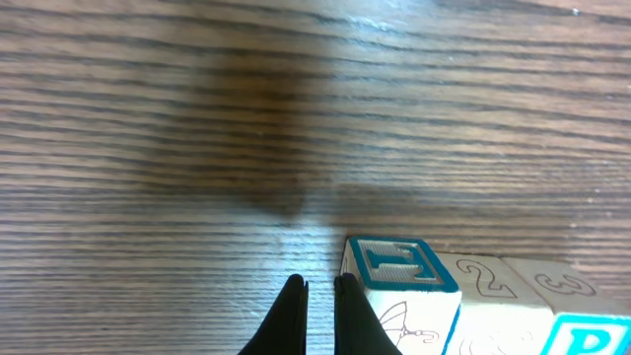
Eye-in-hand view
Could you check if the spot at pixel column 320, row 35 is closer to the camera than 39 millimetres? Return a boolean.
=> False
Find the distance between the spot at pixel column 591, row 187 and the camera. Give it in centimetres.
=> It's about 11.6 centimetres away.
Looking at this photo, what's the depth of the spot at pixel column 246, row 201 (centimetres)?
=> Roughly 10.8 centimetres.
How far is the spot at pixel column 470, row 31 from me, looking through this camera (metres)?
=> 0.095 metres from the camera.
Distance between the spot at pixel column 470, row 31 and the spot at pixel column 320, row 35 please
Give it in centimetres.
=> Roughly 4.5 centimetres in a straight line.
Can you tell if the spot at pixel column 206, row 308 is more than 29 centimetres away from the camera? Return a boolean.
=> False
